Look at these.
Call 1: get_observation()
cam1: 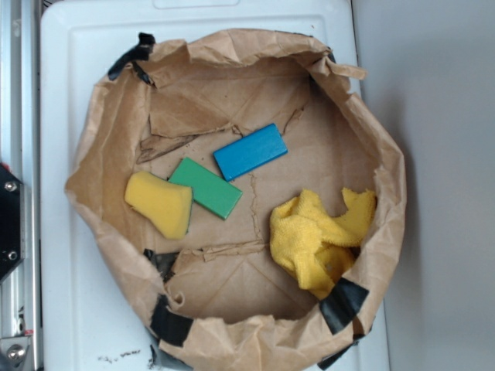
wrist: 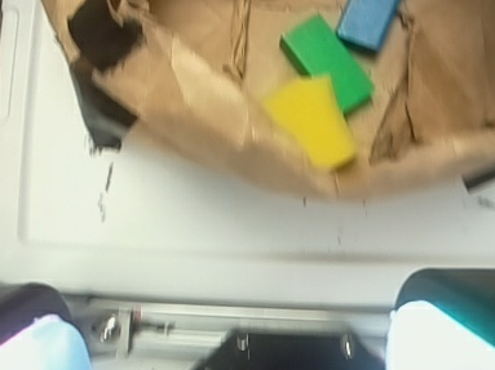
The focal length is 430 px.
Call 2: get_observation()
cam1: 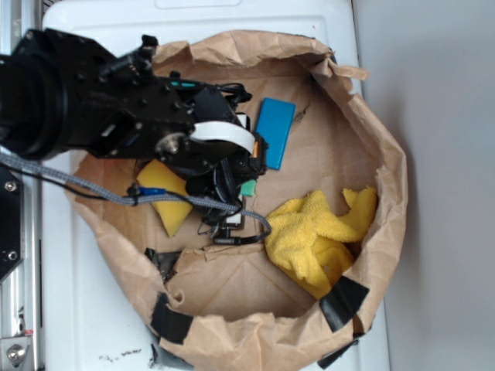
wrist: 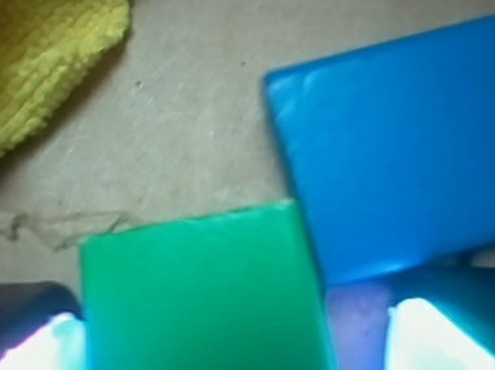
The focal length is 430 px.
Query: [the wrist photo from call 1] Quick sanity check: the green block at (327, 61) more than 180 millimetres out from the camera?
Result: Yes
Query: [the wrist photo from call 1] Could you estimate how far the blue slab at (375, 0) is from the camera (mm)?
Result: 262
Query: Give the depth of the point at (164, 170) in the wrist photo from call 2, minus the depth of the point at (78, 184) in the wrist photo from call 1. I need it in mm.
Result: -208
